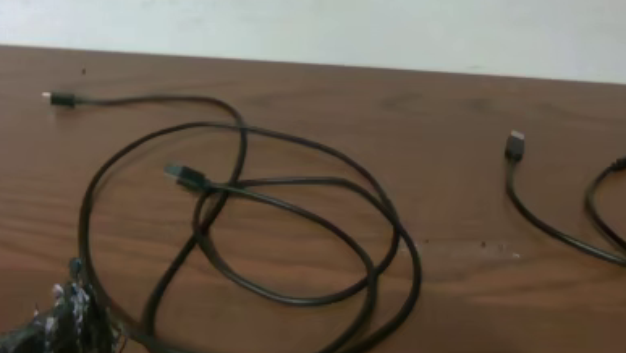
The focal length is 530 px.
Is the surface at (403, 316) nearer than 200 millimetres to the camera or not? Answer yes or no.
No

How far does the camera sit from the surface at (431, 133)? I need it in millimeters. Digits only.
479

If I'm looking through this camera, how far away is the surface at (131, 110)? I need it in millimeters. Digits only.
519

Tell me the distance between the camera and the surface at (427, 54). I need it in millimeters. Digits only.
590

what is the distance from camera to the surface at (346, 49) minus the distance to the surface at (162, 319)
I need it in millimeters. Digits only.
288

What distance separates the surface at (592, 161) from the camera? I need it in millimeters. Digits only.
437

How far is it from the surface at (131, 110) over to the surface at (403, 316)? I need it in millimeters. Digits only.
342

what is distance between the surface at (427, 54) and the surface at (346, 49)
I need it in millimeters. Digits only.
94

